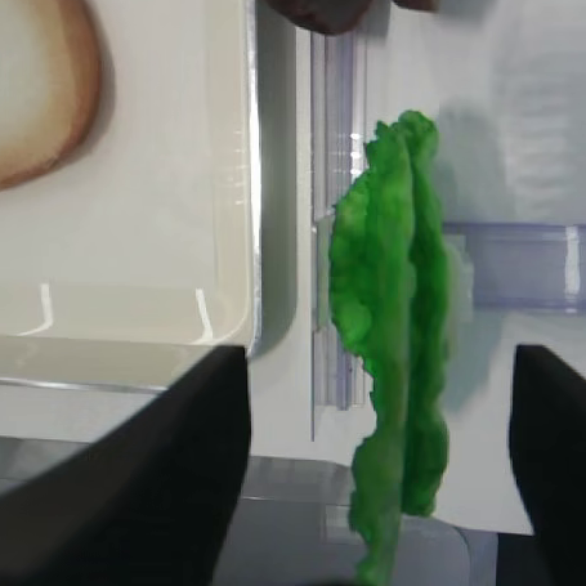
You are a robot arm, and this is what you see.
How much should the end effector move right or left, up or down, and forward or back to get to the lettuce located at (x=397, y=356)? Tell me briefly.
0.1 inches right, 0.1 inches up and 0.2 inches forward from the fingertips.
